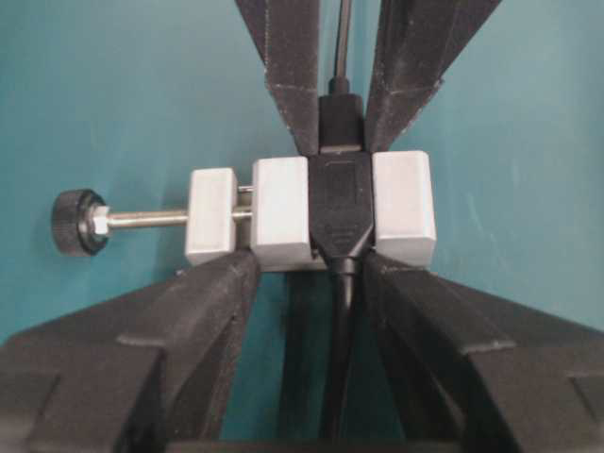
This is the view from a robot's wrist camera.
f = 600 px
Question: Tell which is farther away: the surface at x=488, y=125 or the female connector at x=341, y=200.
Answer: the surface at x=488, y=125

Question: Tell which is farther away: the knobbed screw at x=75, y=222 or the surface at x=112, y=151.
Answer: the surface at x=112, y=151

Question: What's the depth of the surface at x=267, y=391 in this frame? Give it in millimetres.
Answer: 152 mm

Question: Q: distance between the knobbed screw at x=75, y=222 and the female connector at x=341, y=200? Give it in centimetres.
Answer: 6.8 cm

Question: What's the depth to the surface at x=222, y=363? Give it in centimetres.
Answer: 13.0 cm

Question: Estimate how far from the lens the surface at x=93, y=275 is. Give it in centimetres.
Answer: 17.1 cm

